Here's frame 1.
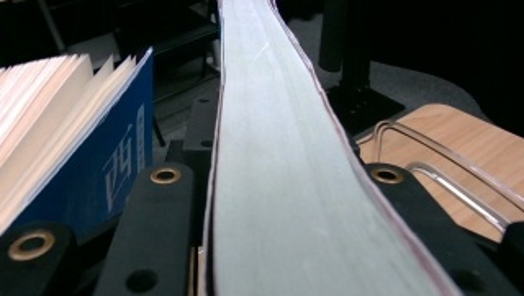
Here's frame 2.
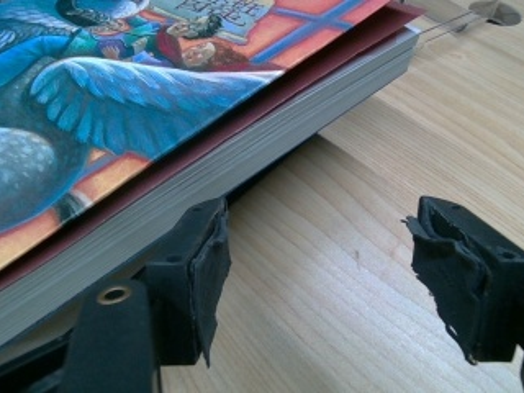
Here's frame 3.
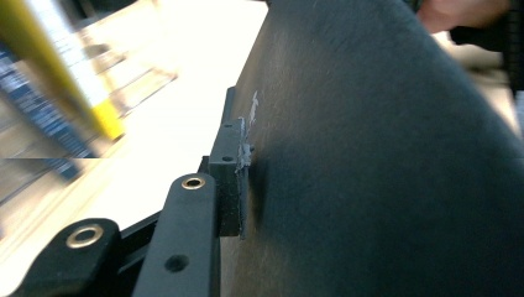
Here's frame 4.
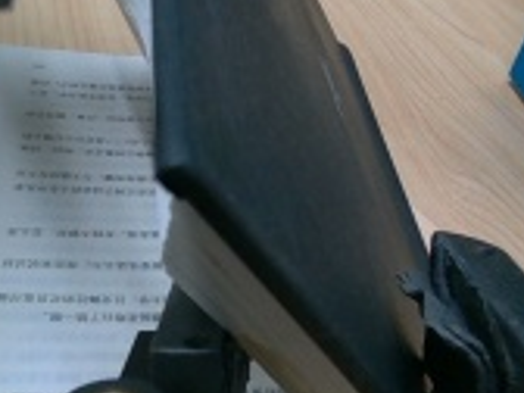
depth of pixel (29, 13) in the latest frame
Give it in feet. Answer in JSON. {"estimate_ft": 1.1}
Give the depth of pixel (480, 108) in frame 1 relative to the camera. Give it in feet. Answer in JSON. {"estimate_ft": 4.0}
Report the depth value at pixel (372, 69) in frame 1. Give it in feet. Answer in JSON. {"estimate_ft": 5.4}
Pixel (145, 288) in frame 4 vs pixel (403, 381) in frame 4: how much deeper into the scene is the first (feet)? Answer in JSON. {"estimate_ft": 0.5}
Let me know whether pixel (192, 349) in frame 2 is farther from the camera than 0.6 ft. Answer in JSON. {"estimate": false}
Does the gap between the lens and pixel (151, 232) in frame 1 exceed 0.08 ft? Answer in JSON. {"estimate": true}
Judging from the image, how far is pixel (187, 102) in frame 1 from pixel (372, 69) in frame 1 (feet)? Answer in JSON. {"estimate_ft": 2.9}
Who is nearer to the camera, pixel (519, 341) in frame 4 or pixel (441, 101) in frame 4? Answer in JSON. {"estimate": "pixel (519, 341) in frame 4"}
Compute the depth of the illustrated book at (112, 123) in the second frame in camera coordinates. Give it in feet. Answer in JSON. {"estimate_ft": 0.4}
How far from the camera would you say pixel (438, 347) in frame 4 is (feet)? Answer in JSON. {"estimate_ft": 0.3}
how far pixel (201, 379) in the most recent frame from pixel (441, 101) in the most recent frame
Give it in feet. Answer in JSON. {"estimate_ft": 0.9}
